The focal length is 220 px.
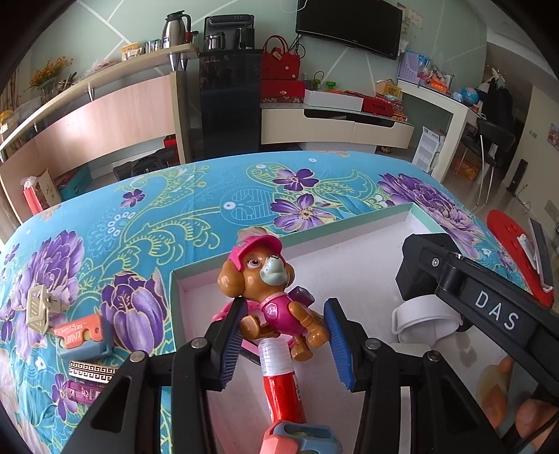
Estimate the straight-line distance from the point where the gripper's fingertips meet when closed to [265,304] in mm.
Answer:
24

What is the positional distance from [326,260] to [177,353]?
0.165m

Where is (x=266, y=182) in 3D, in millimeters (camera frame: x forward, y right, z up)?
(294, -24, 91)

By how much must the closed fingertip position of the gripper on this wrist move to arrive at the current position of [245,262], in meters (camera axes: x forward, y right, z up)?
(-0.016, -0.021, 0.026)

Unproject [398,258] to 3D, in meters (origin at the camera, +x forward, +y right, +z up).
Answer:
(0.214, 0.127, -0.013)

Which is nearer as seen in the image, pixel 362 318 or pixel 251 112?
pixel 362 318

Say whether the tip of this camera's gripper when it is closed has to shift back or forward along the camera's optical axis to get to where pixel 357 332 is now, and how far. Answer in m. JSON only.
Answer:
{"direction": "back", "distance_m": 0.048}

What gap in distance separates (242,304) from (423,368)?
0.091 metres

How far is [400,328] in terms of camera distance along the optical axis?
14.1cm

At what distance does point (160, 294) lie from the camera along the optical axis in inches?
6.85

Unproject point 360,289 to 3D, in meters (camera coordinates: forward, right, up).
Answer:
(0.186, 0.070, -0.040)

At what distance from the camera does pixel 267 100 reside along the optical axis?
112.9cm

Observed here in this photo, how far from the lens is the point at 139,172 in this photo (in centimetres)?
80.1

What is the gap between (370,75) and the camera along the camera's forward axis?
1.290m

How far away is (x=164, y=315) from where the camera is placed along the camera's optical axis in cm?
16.1

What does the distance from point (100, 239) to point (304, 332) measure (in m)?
0.272

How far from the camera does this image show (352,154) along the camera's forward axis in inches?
15.00

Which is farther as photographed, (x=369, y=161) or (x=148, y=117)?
(x=148, y=117)

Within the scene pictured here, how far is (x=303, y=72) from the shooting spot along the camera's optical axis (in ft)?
3.794

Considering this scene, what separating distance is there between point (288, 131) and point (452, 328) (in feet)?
4.268

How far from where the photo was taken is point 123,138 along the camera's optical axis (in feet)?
3.054

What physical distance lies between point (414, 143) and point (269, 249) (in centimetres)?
215.6

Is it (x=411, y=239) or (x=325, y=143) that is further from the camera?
(x=325, y=143)

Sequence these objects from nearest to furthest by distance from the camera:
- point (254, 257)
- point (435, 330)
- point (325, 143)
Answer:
point (254, 257), point (435, 330), point (325, 143)

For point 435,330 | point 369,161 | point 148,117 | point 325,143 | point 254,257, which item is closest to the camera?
point 254,257

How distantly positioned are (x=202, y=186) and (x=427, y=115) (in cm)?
246.9

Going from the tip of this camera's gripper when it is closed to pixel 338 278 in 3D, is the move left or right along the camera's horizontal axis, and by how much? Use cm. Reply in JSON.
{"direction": "right", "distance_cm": 5.1}
